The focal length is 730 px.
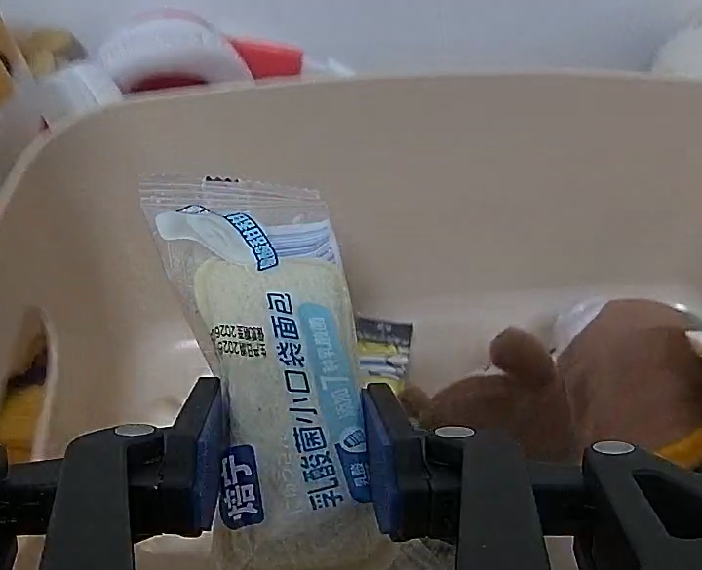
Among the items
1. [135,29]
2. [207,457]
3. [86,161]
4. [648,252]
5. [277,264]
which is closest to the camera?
[207,457]

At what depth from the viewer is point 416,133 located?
0.261 metres

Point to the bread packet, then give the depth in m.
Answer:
[274,358], 0.145 m

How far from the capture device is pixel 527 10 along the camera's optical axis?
41.9 centimetres

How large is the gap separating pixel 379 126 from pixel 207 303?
12.9cm

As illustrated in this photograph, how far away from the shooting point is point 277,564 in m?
0.130

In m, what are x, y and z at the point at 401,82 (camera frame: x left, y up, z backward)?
(-0.018, 0.071, -0.248)

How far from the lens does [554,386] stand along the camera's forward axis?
231 millimetres

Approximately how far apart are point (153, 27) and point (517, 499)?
0.354m

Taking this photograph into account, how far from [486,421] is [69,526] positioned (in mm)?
172

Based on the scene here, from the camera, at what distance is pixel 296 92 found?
0.243m

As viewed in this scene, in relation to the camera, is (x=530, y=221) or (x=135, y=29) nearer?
(x=530, y=221)

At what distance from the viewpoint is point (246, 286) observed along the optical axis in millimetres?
154

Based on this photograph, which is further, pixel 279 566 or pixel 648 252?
pixel 648 252

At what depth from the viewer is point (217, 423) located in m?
0.129

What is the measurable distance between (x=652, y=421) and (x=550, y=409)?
34 millimetres

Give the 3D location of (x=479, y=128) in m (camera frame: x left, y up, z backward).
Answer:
(-0.048, 0.058, -0.263)

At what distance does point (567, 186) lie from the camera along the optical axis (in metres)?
0.283

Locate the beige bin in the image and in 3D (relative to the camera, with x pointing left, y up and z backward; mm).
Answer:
(493,163), at (-55, 46, -273)
